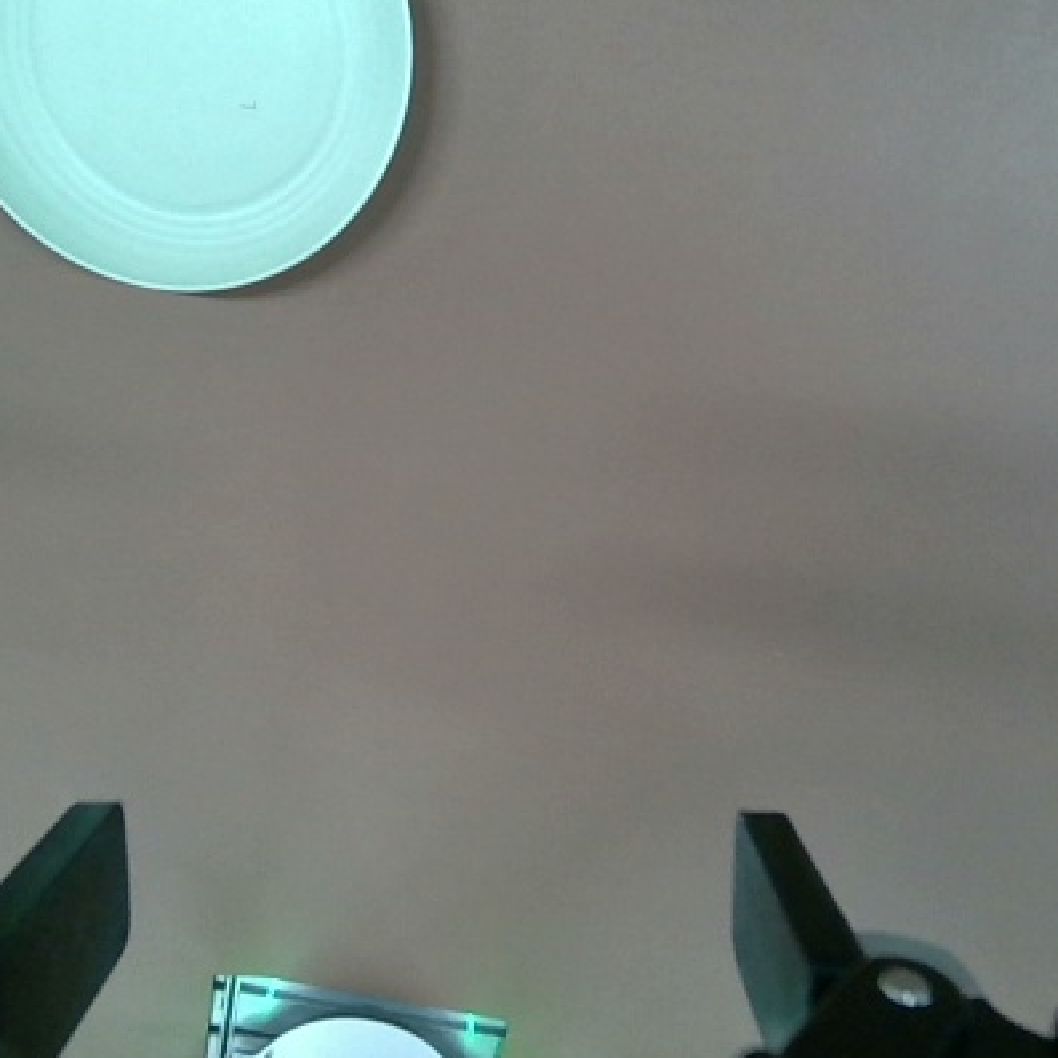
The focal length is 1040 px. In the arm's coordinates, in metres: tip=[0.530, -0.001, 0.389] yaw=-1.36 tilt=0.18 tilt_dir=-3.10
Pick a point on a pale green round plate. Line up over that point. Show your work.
Pale green round plate: at (166, 17)
Spot straight below the gripper: (501, 351)
Error right in the image ~ -0.156 m
Error up in the image ~ 0.162 m
Image right, in the arm's axes = (cos(yaw), sin(yaw)) = (cos(-1.36), sin(-1.36)) = (0.209, -0.978)
Image up, in the arm's axes = (-sin(yaw), cos(yaw)) = (0.978, 0.209)
Move = error right * image right + error up * image up = -0.156 * (0.209, -0.978) + 0.162 * (0.978, 0.209) = (0.126, 0.186) m
Target = tip + move = (0.530, -0.001) + (0.126, 0.186) = (0.656, 0.185) m
Length of the move = sqrt(0.126**2 + 0.186**2) = 0.225 m
Lined up already (within 0.02 m)? 0.225 >= 0.02, so no
